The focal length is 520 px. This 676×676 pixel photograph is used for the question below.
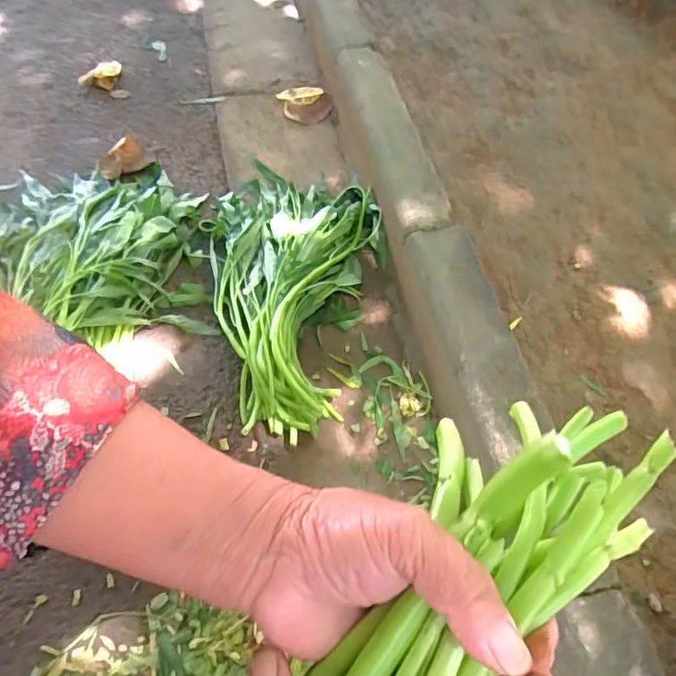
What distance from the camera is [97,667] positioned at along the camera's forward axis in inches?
22.11

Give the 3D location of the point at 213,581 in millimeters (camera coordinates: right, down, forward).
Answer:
(-50, 99, 209)

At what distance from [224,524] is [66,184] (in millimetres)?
908

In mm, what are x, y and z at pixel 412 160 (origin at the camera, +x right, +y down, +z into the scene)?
(124, -294, 857)

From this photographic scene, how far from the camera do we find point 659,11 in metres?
1.083

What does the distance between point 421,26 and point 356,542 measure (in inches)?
45.81

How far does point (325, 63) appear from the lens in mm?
1120

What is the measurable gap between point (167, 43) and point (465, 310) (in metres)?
0.960

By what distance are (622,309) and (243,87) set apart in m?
0.862

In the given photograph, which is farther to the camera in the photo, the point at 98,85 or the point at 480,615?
the point at 98,85

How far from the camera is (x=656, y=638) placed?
1.715ft

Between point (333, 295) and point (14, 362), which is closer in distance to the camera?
point (14, 362)

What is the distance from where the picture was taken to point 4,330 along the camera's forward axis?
0.691ft

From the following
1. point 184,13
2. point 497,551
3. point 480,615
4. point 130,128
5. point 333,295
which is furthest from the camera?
point 184,13

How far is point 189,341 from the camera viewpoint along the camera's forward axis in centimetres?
78.9

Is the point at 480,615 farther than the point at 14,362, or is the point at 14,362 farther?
the point at 14,362

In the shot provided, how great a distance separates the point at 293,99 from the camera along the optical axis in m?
1.064

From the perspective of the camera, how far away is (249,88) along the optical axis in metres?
1.098

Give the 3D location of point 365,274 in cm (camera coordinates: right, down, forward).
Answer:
(4.6, -10.7, 87.9)

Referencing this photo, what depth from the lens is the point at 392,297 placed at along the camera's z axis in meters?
0.838

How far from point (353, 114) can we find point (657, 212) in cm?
54.5

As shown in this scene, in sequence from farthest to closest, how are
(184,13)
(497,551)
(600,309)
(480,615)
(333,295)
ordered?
1. (184,13)
2. (333,295)
3. (600,309)
4. (497,551)
5. (480,615)

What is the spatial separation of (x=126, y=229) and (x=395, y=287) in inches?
17.31
